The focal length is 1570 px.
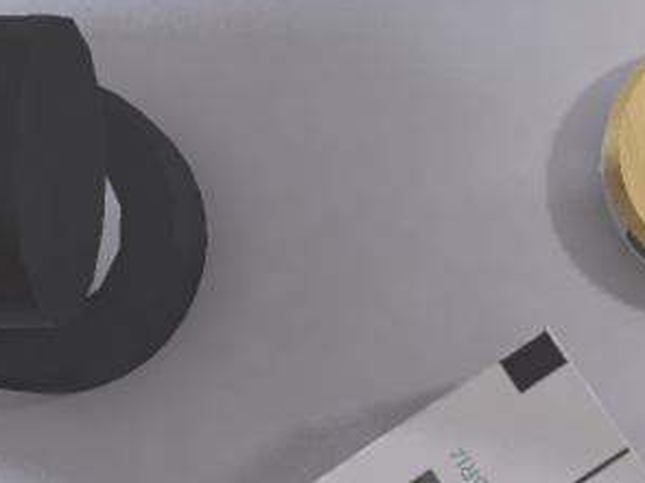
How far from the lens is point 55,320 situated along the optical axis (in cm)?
38.0

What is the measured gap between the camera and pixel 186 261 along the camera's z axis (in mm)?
488

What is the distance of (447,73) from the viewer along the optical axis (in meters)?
0.517

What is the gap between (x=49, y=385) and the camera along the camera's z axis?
19.15 inches

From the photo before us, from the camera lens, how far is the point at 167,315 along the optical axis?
490 mm

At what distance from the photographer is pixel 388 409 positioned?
0.504 m
